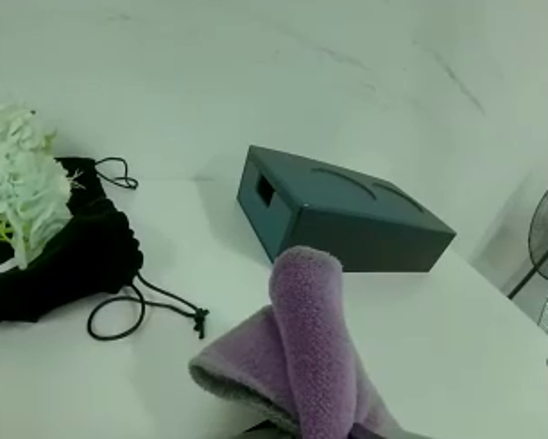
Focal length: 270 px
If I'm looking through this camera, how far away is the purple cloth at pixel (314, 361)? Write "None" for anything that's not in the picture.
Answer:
around 0.086 meters
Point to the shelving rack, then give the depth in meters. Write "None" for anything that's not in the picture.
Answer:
None
